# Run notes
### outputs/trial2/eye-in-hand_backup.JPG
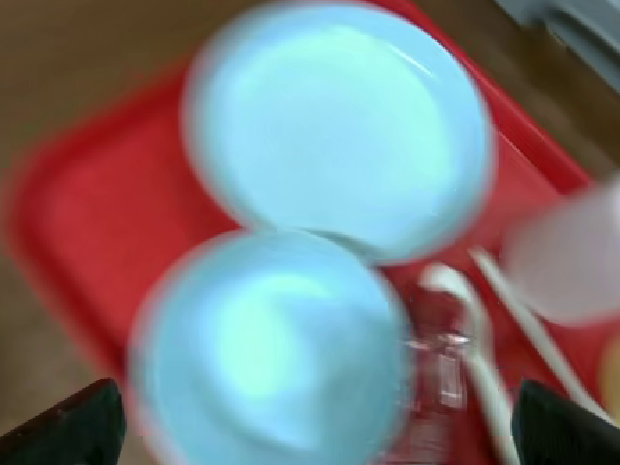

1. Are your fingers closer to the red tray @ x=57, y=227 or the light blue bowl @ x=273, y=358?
The light blue bowl.
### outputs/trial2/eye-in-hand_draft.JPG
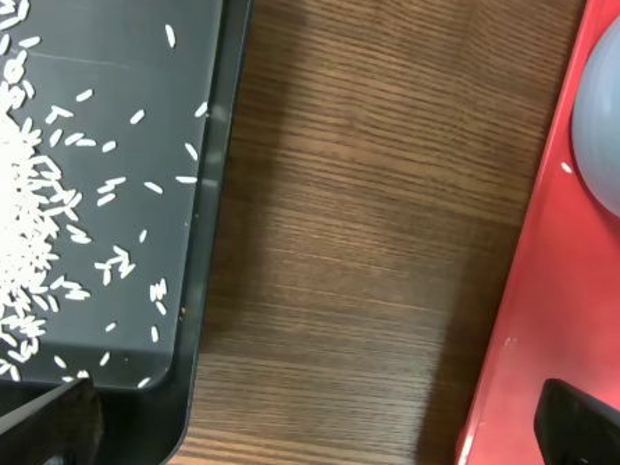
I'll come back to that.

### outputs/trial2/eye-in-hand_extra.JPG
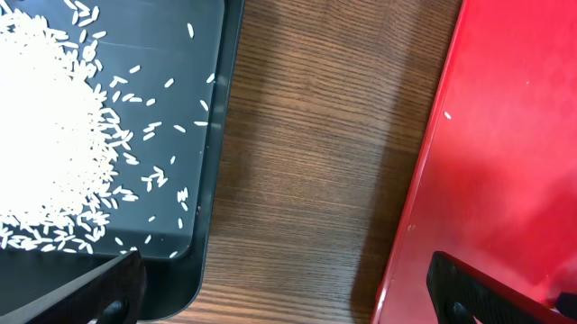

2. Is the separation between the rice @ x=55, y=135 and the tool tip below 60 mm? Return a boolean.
False
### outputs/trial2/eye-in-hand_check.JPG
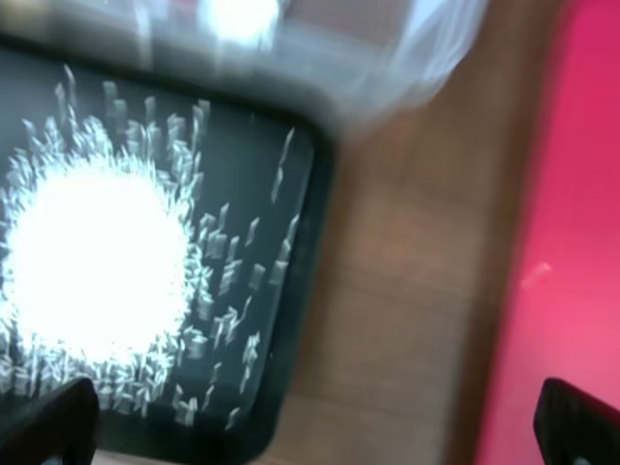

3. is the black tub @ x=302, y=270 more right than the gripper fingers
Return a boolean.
False
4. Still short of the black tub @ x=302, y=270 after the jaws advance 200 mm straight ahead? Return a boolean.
False
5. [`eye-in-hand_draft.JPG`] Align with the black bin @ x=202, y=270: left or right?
Left.
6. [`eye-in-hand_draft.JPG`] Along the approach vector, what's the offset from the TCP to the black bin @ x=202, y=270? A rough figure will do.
68 mm.
